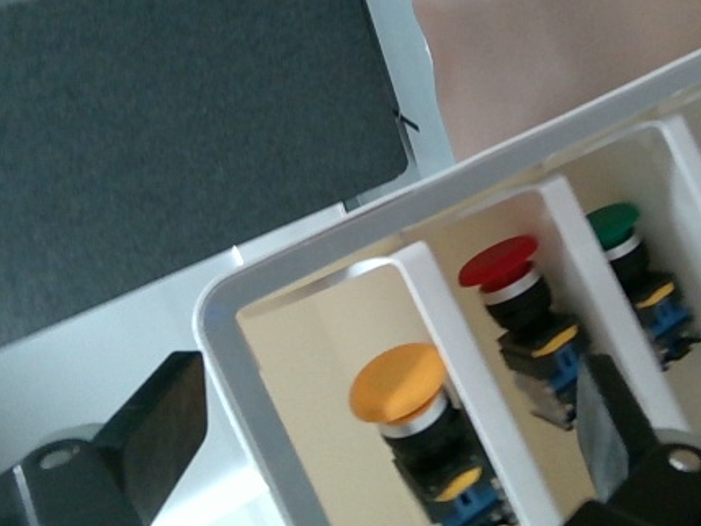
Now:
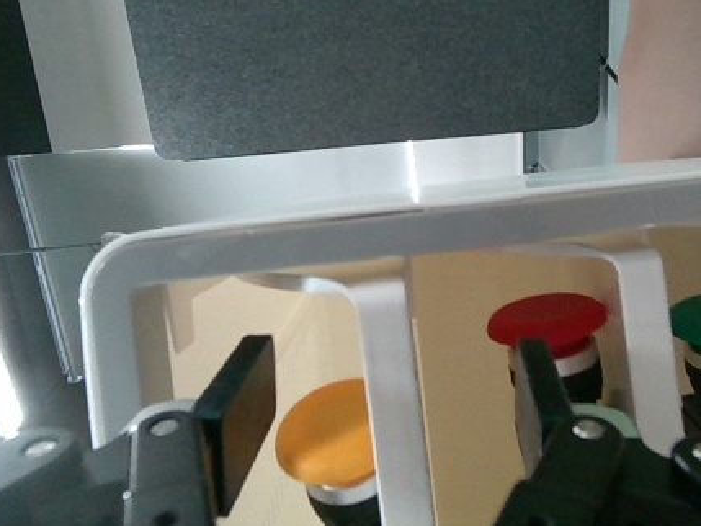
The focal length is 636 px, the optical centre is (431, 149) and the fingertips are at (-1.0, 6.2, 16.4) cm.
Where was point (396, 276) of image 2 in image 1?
[416, 239]
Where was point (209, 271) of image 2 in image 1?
[284, 287]
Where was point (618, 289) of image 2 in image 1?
[546, 211]
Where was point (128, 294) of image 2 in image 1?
[235, 321]
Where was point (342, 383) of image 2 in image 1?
[383, 354]
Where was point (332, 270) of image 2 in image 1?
[368, 255]
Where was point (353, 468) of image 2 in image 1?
[425, 394]
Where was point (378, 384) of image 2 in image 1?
[435, 314]
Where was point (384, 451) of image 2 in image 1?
[456, 360]
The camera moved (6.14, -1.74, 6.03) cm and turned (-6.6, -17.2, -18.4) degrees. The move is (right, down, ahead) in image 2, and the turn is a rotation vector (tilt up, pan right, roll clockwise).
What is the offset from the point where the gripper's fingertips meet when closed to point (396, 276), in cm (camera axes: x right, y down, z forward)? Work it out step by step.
Same point in image 1: (416, 239)
Lens distortion: small
Corrected for the turn = (416, 239) rotated by (6.6, 17.2, 18.4) degrees = (591, 189)
Disparity in x = 591 − 396 = 195 px
Pixels from centre = 591 − 431 = 160 px
Depth = (focal length × move right − pixels from centre × move ahead) ÷ disparity = (636 × 6.14 − 160 × 6.03) ÷ 195 = (3905.04 − 964.8) ÷ 195 = 2940.24 ÷ 195 = 15.1 cm
Right of the camera = (x − centre x) × depth ÷ focal length = (396 − 431) × 15.1 ÷ 636 = -0.8 cm
Down from the camera = (y − centre y) × depth ÷ focal length = (276 − 149) × 15.1 ÷ 636 = 3.0 cm
From the fingertips = (right, down, depth) − fingertips = (-0.8, 3.0, 15.1) − (-1.0, 6.2, 16.4) = (0.2, -3.2, -1.3) cm
Between the fingers? no
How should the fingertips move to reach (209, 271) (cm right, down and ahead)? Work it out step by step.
Same point in image 1: (284, 287)
Lens distortion: small
Corrected for the turn = (284, 287) rotated by (6.6, 17.2, 18.4) degrees = (452, 189)
Disparity in x = 452 − 209 = 243 px
Pixels from centre = 452 − 431 = 21 px
Depth = (focal length × move right − pixels from centre × move ahead) ÷ disparity = (636 × 6.14 − 21 × 6.03) ÷ 243 = (3905.04 − 126.63) ÷ 243 = 3778.41 ÷ 243 = 15.5 cm
Right of the camera = (x − centre x) × depth ÷ focal length = (209 − 431) × 15.5 ÷ 636 = -5.4 cm
Down from the camera = (y − centre y) × depth ÷ focal length = (271 − 149) × 15.5 ÷ 636 = 3.0 cm
From the fingertips = (right, down, depth) − fingertips = (-5.4, 3.0, 15.5) − (-1.0, 6.2, 16.4) = (-4.4, -3.2, -0.9) cm
Between the fingers? no
